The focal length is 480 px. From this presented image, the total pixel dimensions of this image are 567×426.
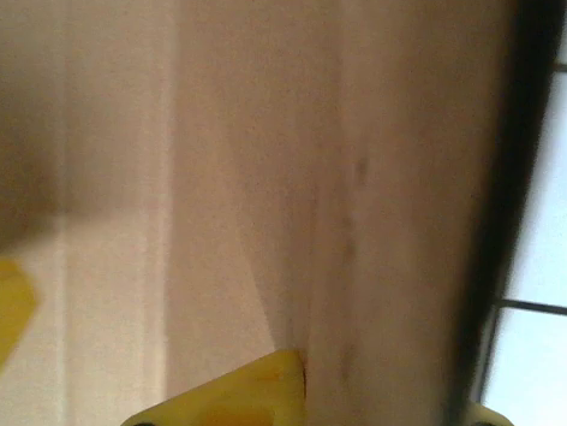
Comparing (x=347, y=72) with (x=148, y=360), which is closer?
(x=347, y=72)

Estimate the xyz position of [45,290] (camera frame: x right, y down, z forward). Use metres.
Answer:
(-0.114, 0.037, 0.232)

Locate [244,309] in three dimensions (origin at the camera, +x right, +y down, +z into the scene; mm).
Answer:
(-18, 44, 220)

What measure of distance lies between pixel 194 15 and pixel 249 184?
7.4 centimetres

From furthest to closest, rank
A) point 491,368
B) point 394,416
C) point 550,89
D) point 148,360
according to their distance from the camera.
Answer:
point 148,360, point 491,368, point 550,89, point 394,416

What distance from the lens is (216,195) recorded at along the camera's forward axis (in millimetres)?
210

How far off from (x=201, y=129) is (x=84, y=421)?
161 millimetres

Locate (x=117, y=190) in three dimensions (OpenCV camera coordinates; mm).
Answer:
(-75, -10, 217)

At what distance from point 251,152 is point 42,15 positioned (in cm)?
10.8

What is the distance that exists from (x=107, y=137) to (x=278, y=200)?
81mm

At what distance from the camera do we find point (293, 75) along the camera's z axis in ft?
0.64

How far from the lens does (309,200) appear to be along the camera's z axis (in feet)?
0.67

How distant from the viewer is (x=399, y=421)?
0.07 m

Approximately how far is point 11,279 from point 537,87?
8.43 inches

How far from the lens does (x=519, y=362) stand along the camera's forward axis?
0.685 ft

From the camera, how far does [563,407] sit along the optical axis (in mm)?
211

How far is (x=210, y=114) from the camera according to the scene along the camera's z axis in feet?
0.67

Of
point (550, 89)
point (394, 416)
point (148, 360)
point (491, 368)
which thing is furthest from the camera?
point (148, 360)

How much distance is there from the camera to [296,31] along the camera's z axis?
19.0 cm

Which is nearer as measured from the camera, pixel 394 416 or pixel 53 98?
pixel 394 416

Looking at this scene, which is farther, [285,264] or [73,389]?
[73,389]

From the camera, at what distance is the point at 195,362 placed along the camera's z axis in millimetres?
229

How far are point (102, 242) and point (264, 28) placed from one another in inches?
4.76
